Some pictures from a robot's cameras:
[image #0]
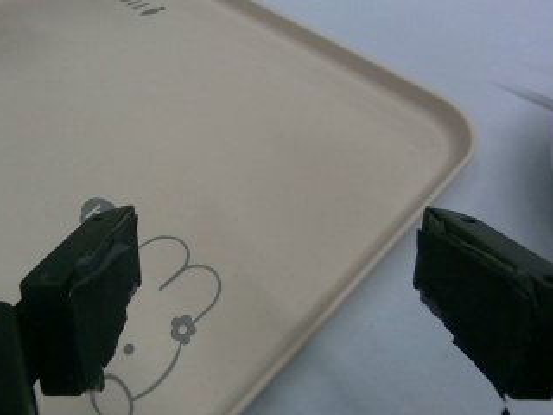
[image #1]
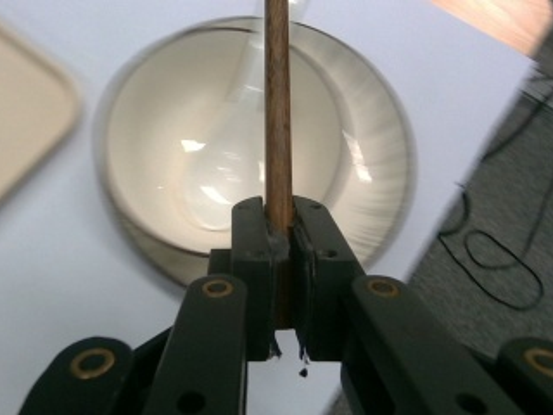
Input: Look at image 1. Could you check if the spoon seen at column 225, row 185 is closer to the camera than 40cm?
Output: yes
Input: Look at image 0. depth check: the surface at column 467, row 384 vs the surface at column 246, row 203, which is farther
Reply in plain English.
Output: When the surface at column 467, row 384 and the surface at column 246, row 203 are compared by camera distance, the farther is the surface at column 246, row 203.
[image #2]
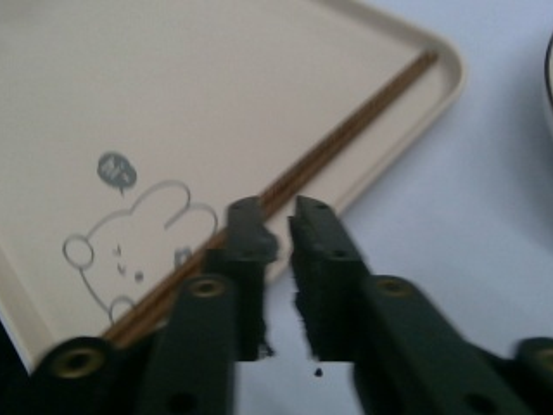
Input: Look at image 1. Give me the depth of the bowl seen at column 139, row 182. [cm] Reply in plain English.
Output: The bowl seen at column 139, row 182 sits 17.6cm from the camera.
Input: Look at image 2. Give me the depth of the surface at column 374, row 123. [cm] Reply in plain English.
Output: The distance from the camera to the surface at column 374, row 123 is 21.3cm.
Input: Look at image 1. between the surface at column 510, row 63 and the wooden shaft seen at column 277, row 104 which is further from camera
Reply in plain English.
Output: Between the surface at column 510, row 63 and the wooden shaft seen at column 277, row 104, the object deeper in the scene is the surface at column 510, row 63.
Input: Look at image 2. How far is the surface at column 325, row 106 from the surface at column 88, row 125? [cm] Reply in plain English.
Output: The 3D distance between the surface at column 325, row 106 and the surface at column 88, row 125 comes to 15.0cm.
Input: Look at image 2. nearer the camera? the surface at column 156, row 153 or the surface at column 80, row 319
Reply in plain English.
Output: Of the surface at column 156, row 153 and the surface at column 80, row 319, the camera is closer to the surface at column 80, row 319.
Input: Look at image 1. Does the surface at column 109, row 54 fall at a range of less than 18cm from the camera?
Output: no
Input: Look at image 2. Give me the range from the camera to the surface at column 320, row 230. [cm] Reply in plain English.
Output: Looking through the camera, the surface at column 320, row 230 is about 8.8cm away.
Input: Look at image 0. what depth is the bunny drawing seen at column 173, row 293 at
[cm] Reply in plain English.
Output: Relative to the camera, the bunny drawing seen at column 173, row 293 sits at a depth of 17.0cm.
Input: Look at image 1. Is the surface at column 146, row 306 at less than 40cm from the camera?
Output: yes
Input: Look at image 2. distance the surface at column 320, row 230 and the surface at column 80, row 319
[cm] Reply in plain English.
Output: distance from the surface at column 320, row 230 to the surface at column 80, row 319 is roughly 14.5cm
